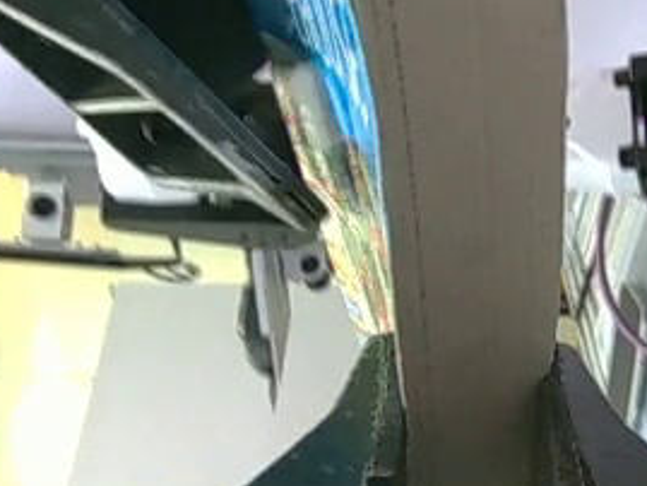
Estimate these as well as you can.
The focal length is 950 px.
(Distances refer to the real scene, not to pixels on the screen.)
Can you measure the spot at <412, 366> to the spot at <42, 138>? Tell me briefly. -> Roughly 873mm in a straight line.
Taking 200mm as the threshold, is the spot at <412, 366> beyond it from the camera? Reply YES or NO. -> NO.
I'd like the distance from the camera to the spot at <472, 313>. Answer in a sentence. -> The depth is 108mm.
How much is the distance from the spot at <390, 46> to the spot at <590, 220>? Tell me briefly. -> Looks like 1048mm.
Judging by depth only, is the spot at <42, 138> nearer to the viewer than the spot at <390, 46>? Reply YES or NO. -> NO.
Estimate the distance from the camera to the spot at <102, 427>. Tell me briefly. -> Roughly 1682mm.
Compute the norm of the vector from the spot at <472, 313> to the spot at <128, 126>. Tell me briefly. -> Estimated: 133mm.
